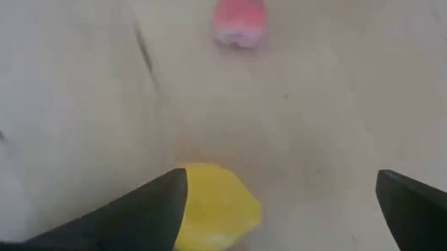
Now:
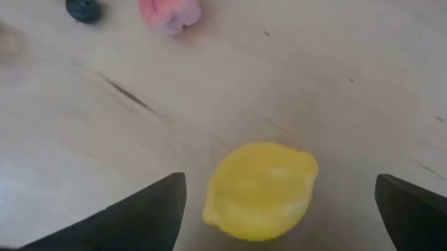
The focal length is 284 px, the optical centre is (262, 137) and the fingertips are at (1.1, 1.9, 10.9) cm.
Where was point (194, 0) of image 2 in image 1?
[260, 34]
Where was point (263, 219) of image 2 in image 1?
[197, 235]
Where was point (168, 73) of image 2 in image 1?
[193, 64]
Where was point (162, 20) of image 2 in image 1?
[228, 30]
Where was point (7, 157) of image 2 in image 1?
out of view
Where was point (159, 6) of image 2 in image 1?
[234, 20]
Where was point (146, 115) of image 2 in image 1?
[145, 80]
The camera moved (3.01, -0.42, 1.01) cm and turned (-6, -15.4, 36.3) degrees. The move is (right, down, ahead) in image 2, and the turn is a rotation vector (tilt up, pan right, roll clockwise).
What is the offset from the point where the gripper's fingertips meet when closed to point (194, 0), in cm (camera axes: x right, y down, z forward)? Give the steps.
Match in image 1: (260, 34)
Lens distortion: small
Corrected for the turn = (260, 34) rotated by (6, 15.4, -36.3) degrees = (260, -1)
Parallax in x = 260 - 194 = 66 px
Pixels from centre = 260 - 262 = -2 px
Depth = (focal length * move right - pixels from centre * move ahead) / parallax = (284 * 3.01 - (-2) * 1.01) / 66 = (854.84 - (-2.02)) / 66 = 856.86 / 66 = 13.0 cm
Right of the camera = (x - centre x) * depth / focal length = (194 - 262) * 13.0 / 284 = -3.1 cm
Down from the camera = (y - centre y) * depth / focal length = (0 - 137) * 13.0 / 284 = -6.3 cm
From the fingertips = (right, down, depth) - fingertips = (-3.1, -6.3, 13.0) - (1.1, 1.9, 10.9) = (-4.2, -8.2, 2.1) cm
Between the fingers? no
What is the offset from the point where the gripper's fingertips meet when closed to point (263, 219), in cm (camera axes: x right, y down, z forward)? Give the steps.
Match in image 1: (197, 235)
Lens distortion: small
Corrected for the turn = (197, 235) rotated by (6, 15.4, -36.3) degrees = (330, 200)
Parallax in x = 330 - 263 = 67 px
Pixels from centre = 330 - 262 = 68 px
Depth = (focal length * move right - pixels from centre * move ahead) / parallax = (284 * 3.01 - 68 * 1.01) / 67 = (854.84 - 68.68) / 67 = 786.16 / 67 = 11.7 cm
Right of the camera = (x - centre x) * depth / focal length = (263 - 262) * 11.7 / 284 = 0.0 cm
Down from the camera = (y - centre y) * depth / focal length = (219 - 137) * 11.7 / 284 = 3.4 cm
From the fingertips = (right, down, depth) - fingertips = (0.0, 3.4, 11.7) - (1.1, 1.9, 10.9) = (-1.1, 1.5, 0.8) cm
Between the fingers? maybe
